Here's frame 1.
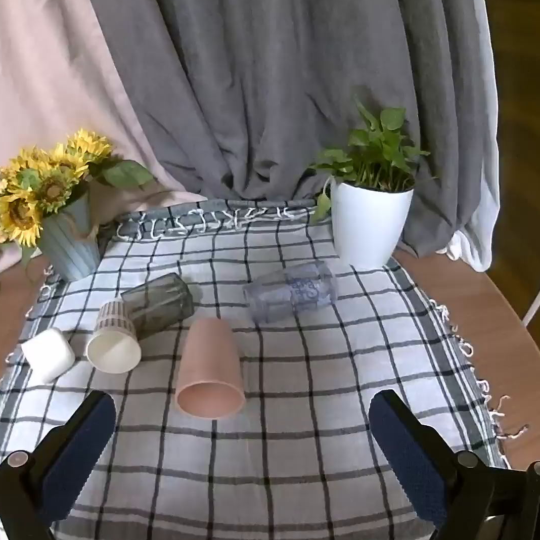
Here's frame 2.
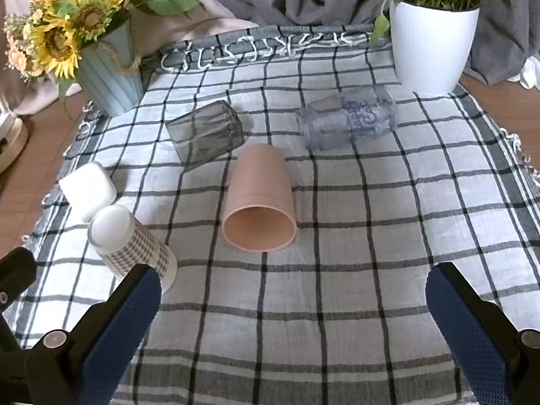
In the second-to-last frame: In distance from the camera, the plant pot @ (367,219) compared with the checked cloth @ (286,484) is farther.
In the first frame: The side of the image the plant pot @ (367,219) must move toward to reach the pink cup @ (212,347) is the left.
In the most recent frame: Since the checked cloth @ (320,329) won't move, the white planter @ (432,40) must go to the left in the image to meet it.
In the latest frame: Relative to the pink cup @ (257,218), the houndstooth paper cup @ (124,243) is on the left in the image.
